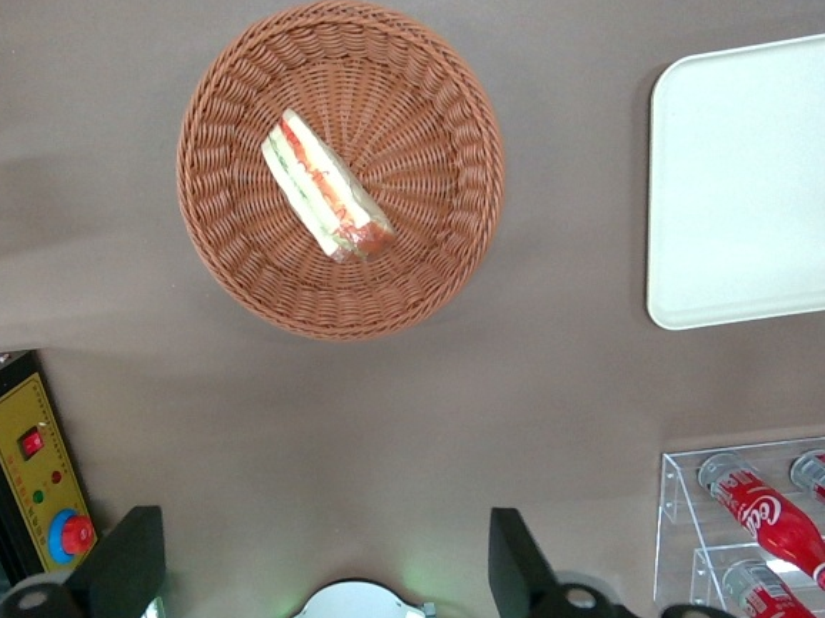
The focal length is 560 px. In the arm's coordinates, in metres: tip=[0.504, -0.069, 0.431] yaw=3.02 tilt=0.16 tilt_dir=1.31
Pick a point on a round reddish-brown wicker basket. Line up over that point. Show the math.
Round reddish-brown wicker basket: pixel (386, 92)
Going straight down, the gripper lands at: (366, 260)
Error right in the picture ≈ 0.019 m
Error up in the picture ≈ 0.155 m
Picture right, in the arm's axes = (cos(yaw), sin(yaw)) = (cos(3.02), sin(3.02)) = (-0.993, 0.121)
Picture up, in the arm's axes = (-sin(yaw), cos(yaw)) = (-0.121, -0.993)
Move = error right × picture right + error up × picture up = 0.019 × (-0.993, 0.121) + 0.155 × (-0.121, -0.993) = (-0.038, -0.152) m
Target = tip + move = (0.504, -0.069) + (-0.038, -0.152) = (0.466, -0.221) m
Distance to move = √((-0.038)² + (-0.152)²) = 0.157 m
Already lined up (within 0.02 m)? 0.157 ≥ 0.02, so no
